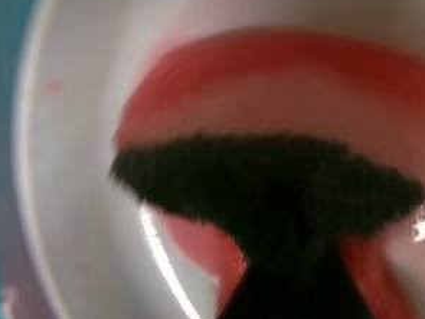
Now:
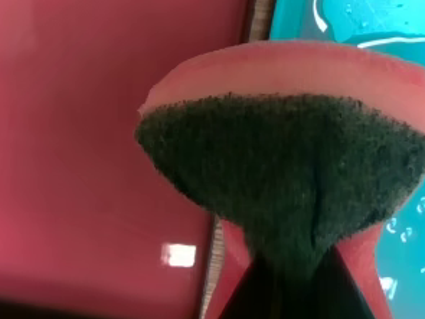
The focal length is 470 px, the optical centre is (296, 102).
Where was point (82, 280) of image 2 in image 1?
out of view
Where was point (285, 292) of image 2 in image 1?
on the gripper
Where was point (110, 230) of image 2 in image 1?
out of view
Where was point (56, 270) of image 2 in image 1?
out of view
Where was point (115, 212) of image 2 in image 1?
out of view
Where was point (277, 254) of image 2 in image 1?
on the gripper
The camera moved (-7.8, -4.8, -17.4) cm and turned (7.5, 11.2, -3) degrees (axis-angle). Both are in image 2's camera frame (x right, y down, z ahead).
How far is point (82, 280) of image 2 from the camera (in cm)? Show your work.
Match in image 1: out of view, so can't triangulate
Estimated depth ≈ 28.1 cm
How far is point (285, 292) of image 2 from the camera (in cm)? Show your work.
Match in image 1: it moves with the camera, so can't triangulate
Estimated depth ≈ 7.7 cm
